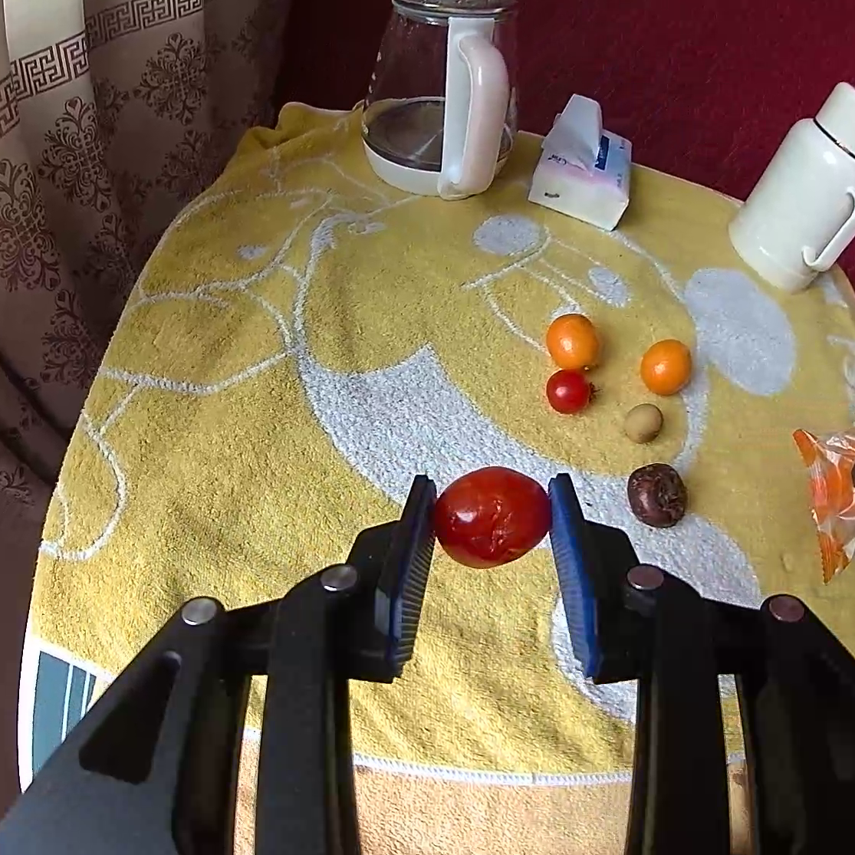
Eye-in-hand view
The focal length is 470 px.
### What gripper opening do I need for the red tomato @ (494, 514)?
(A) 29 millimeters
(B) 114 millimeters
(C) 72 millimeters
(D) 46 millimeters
A

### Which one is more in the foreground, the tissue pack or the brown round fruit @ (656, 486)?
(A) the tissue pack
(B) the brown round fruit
B

